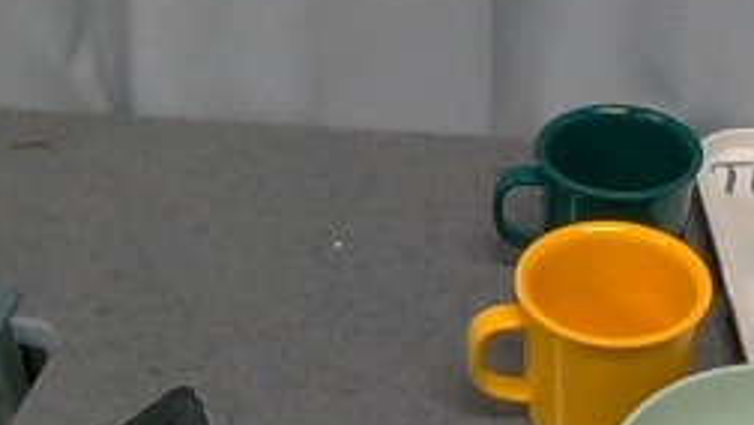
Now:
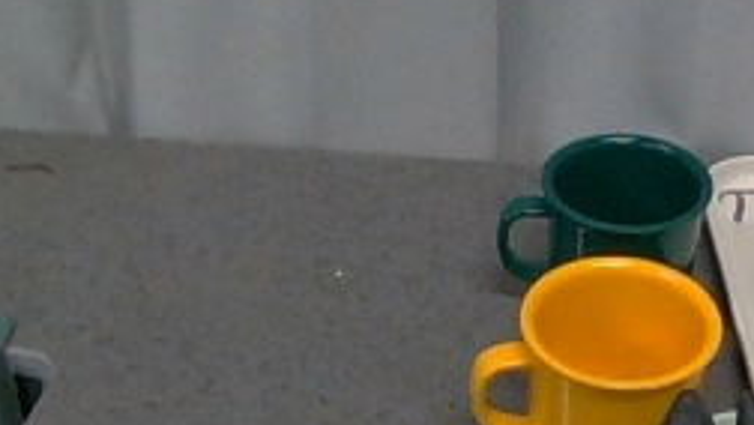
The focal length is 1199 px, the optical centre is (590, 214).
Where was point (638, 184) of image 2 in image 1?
[631, 152]
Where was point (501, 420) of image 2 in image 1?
[496, 381]
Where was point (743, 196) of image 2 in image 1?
[734, 167]
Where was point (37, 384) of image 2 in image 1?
[42, 353]
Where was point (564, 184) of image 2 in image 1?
[557, 153]
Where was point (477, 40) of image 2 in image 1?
[471, 16]
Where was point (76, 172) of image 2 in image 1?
[77, 150]
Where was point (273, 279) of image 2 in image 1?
[273, 251]
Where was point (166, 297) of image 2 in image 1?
[167, 269]
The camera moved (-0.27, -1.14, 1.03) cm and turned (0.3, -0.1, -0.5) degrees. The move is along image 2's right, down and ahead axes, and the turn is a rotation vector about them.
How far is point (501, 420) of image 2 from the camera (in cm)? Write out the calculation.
Match in image 1: (496, 381)
Lens distortion: small
With the camera's turn undone = (496, 381) rotated by (-0.3, 0.1, 0.5) degrees = (497, 387)
Disparity in y = 387 − 420 = -33 px
Pixels from centre = 387 − 214 = 173 px
Depth = (focal length × move down − pixels from centre × move ahead) / disparity = (1199 × (-1.14) − 173 × 1.03) / (-33) = (-1366.86 − 178.19) / (-33) = -1545.05 / (-33) = 46.8 cm
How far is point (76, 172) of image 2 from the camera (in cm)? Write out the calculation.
Match in image 1: (77, 150)
Lens distortion: small
With the camera's turn undone = (77, 150) rotated by (-0.3, 0.1, 0.5) degrees = (80, 152)
Disparity in y = 152 − 172 = -20 px
Pixels from centre = 152 − 214 = -62 px
Depth = (focal length × move down − pixels from centre × move ahead) / disparity = (1199 × (-1.14) − (-62) × 1.03) / (-20) = (-1366.86 − (-63.86)) / (-20) = -1303 / (-20) = 65.2 cm
